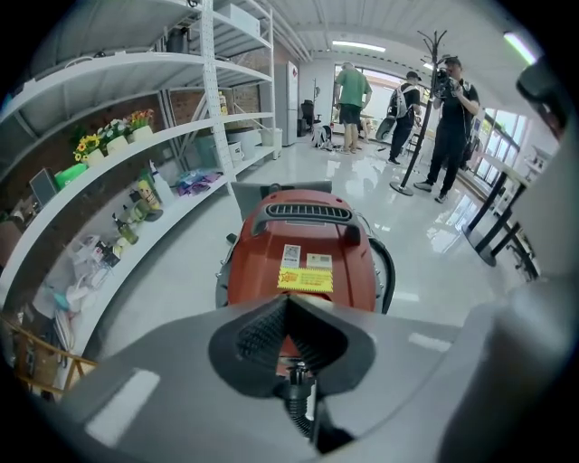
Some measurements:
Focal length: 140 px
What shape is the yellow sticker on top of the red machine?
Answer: It's roughly rectangular.
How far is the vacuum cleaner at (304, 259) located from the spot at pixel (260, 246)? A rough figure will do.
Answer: About 5 cm.
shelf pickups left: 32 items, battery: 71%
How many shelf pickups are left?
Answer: There are 32 items left to pick up.
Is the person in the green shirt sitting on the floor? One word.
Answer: No
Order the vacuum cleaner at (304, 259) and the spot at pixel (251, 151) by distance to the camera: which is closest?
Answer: The vacuum cleaner at (304, 259).
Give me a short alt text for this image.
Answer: Fisheye wrist-camera view of a bright room with white shelving on the left, a machine on the floor ahead and people in the background.
